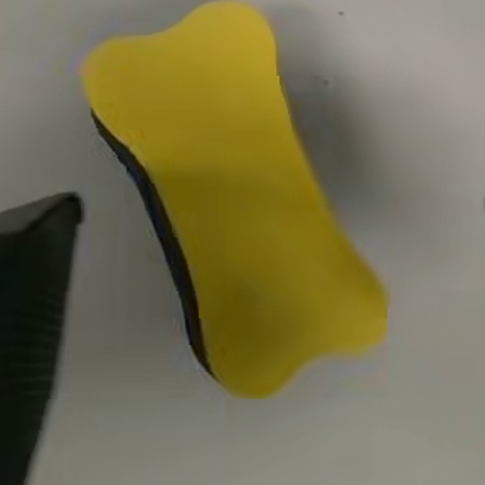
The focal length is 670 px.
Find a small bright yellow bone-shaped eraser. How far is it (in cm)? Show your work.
Pixel: (229, 194)
Edges: (163, 30), (308, 362)
Size in pixels = √((308 - 163)² + (362 - 30)²) = 362 px
Actual size ≈ 6.8 cm
Distance from the camera = focal length × actual size / size in pixels = 670 × 6.8 / 362 = 12.6 cm
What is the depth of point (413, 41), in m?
0.157
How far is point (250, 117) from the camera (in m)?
0.130
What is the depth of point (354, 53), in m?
0.155
